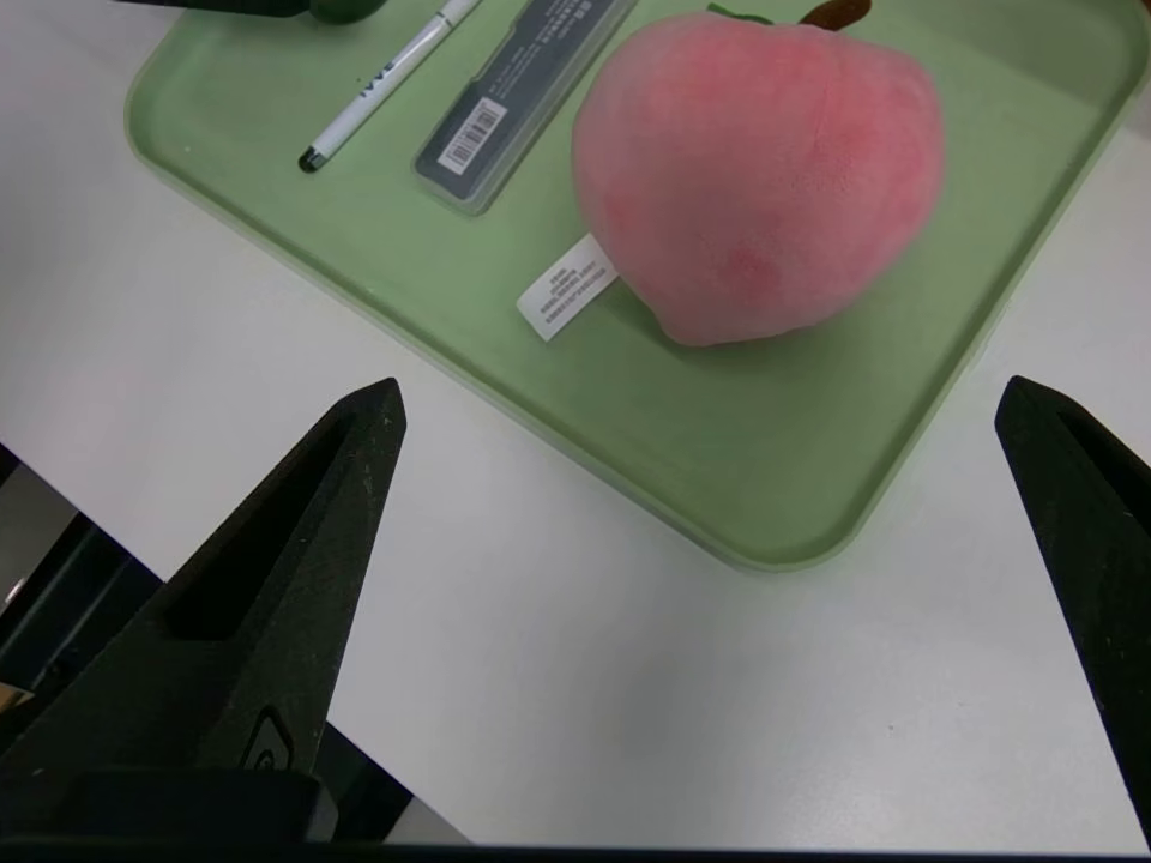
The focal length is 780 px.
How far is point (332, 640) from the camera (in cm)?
9.3
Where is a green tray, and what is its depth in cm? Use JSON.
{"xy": [749, 435], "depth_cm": 29.9}
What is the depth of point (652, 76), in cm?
24.1
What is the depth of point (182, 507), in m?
0.332
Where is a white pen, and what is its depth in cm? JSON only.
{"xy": [329, 142], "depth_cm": 34.3}
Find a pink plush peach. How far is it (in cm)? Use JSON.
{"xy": [760, 133], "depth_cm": 22.9}
